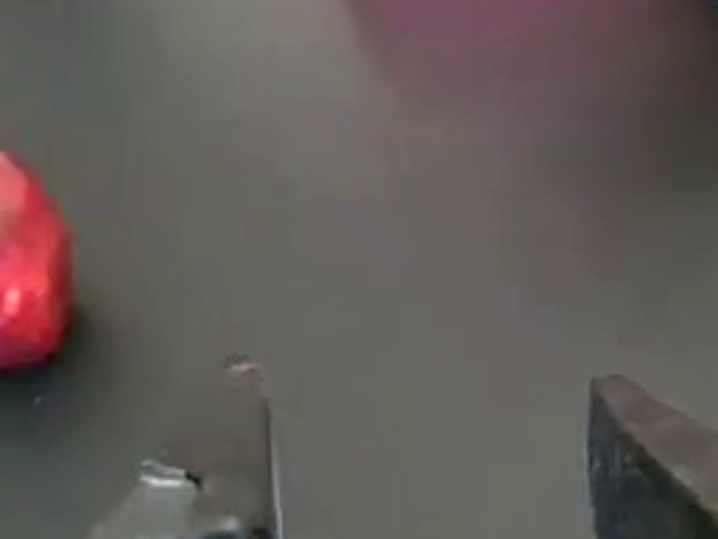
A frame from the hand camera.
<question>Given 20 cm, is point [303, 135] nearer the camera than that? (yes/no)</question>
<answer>No.</answer>
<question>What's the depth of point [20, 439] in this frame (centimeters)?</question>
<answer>29 cm.</answer>
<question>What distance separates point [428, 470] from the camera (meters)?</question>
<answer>0.26 m.</answer>
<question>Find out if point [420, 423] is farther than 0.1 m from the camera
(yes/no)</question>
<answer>Yes.</answer>
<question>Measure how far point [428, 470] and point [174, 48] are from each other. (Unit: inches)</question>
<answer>9 in.</answer>
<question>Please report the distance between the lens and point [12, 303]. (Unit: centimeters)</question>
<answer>27 cm.</answer>
